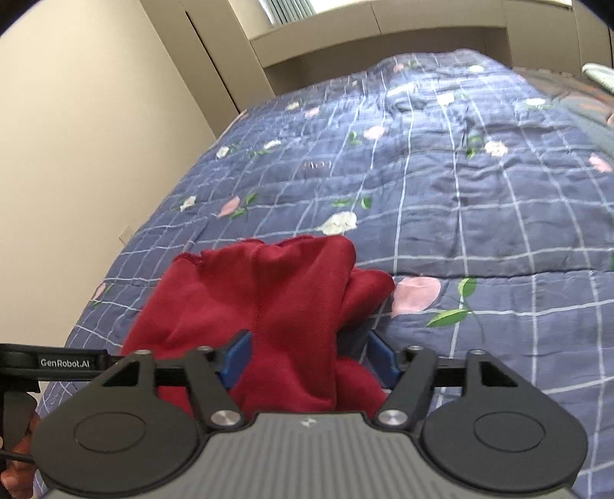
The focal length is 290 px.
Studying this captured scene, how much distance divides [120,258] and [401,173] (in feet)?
1.969

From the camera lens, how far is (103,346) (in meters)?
0.365

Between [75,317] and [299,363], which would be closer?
[299,363]

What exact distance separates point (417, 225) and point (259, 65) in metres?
1.592

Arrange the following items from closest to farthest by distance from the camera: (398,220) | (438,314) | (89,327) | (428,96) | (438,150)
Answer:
1. (438,314)
2. (398,220)
3. (438,150)
4. (89,327)
5. (428,96)

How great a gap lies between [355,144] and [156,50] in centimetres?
173.0

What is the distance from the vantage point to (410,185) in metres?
0.333

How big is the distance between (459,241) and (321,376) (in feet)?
0.621

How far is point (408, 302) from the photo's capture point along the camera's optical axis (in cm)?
22.9

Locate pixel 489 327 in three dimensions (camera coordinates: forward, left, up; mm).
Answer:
(184, -137, -46)

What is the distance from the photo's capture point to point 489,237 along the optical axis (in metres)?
0.240

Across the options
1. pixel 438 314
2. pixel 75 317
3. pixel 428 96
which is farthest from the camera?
pixel 75 317

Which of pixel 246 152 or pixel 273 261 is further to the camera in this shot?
pixel 246 152

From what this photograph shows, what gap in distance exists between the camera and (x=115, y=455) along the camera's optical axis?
0.119 ft

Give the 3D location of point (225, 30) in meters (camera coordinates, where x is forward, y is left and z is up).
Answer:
(1.161, 0.491, 1.364)

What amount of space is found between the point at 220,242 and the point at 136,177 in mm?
1244

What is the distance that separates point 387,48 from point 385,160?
1.555m

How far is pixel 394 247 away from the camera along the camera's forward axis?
0.900ft

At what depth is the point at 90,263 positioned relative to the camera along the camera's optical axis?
1.048 m

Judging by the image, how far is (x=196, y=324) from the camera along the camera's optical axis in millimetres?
257

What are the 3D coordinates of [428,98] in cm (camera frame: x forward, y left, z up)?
(51.5, -26.5, 37.6)

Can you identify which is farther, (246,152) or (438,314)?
(246,152)

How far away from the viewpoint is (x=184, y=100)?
1.506 metres
